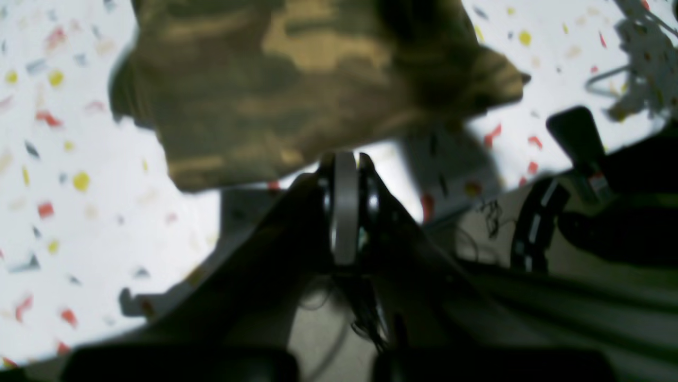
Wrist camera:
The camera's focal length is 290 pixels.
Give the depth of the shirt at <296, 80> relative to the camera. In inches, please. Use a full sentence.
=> The shirt at <296, 80> is at a depth of 7.7 inches.
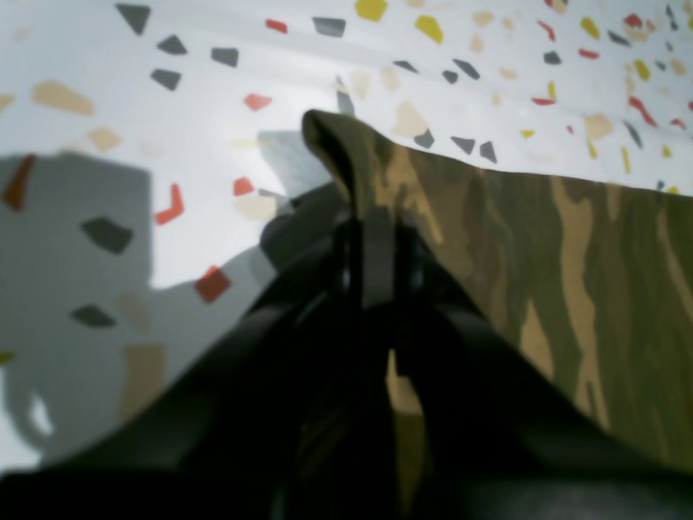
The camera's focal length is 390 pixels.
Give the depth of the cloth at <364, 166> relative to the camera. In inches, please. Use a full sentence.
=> The cloth at <364, 166> is at a depth of 4.7 inches.
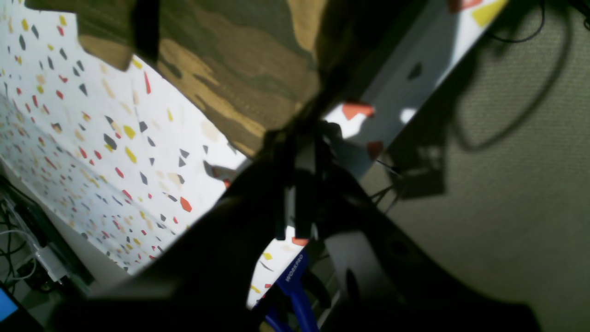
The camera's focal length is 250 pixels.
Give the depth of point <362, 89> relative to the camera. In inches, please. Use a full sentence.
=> Point <362, 89> is at a depth of 4.1 inches.
